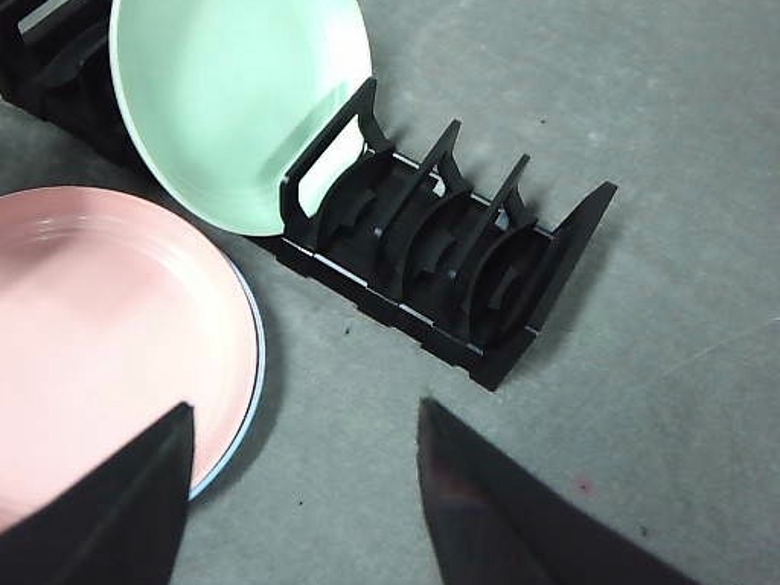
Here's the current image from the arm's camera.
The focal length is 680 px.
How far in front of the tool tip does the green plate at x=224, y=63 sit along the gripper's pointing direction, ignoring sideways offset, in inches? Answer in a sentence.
The axial distance from the jaws to the green plate at x=224, y=63 is 13.5 inches.
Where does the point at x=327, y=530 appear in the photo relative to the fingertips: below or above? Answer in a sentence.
In the photo, the point at x=327, y=530 is below the fingertips.
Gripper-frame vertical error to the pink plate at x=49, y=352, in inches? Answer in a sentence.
The gripper's vertical error to the pink plate at x=49, y=352, expressed in its own frame, is 4.9 inches down.
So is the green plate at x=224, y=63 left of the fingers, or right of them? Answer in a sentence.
Compared with the jaws, the green plate at x=224, y=63 is off to the left.
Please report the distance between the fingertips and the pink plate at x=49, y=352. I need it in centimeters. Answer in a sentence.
From the end effector fingertips to the pink plate at x=49, y=352 it is 31.7 centimeters.
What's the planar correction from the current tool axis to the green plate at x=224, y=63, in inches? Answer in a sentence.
To center the green plate at x=224, y=63 on the tool axis, the gripper moves 2.0 inches to the left and 1.2 inches up.
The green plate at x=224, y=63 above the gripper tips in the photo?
Yes.
